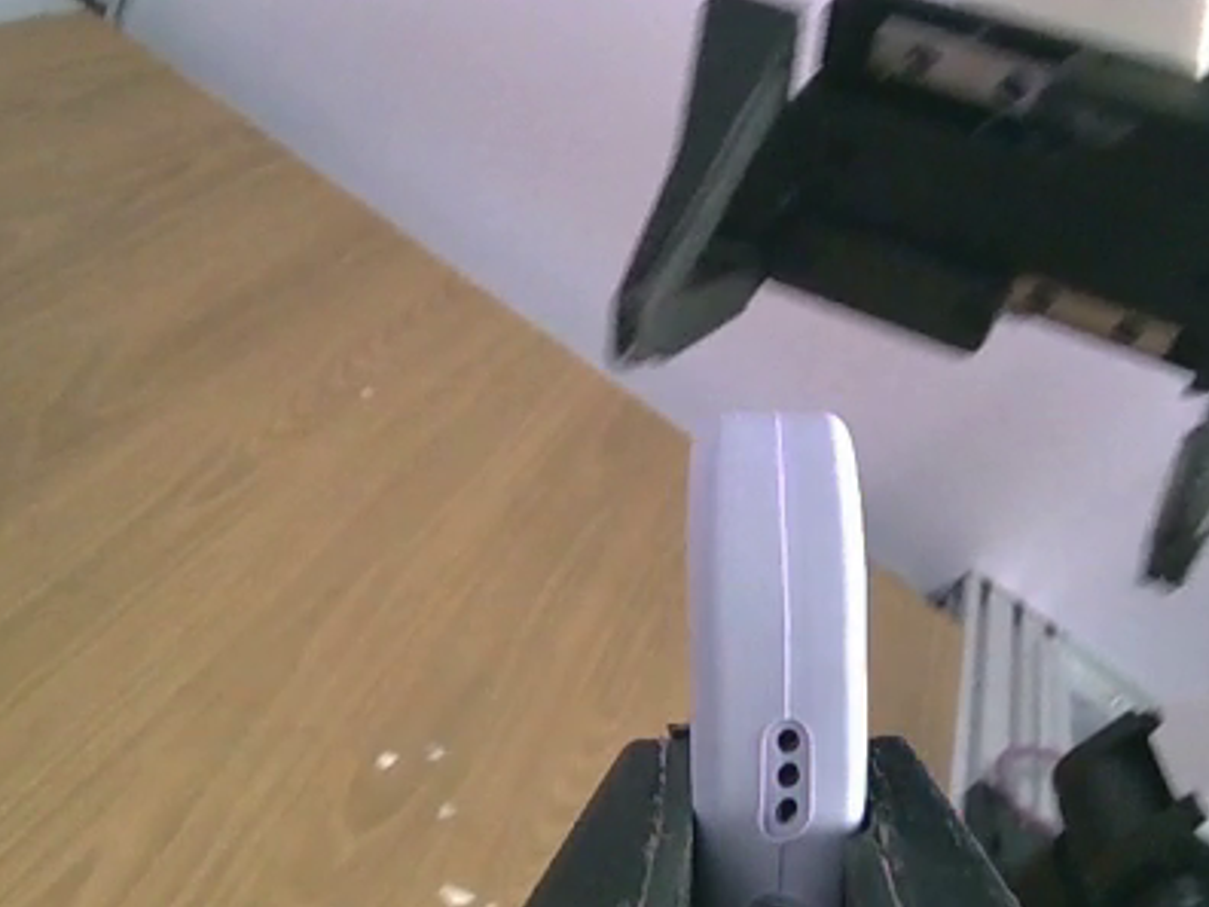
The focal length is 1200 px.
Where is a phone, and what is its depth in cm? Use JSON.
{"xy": [780, 722], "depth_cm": 7.4}
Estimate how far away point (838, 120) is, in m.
0.251
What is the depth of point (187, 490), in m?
0.525
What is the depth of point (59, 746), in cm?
41.1
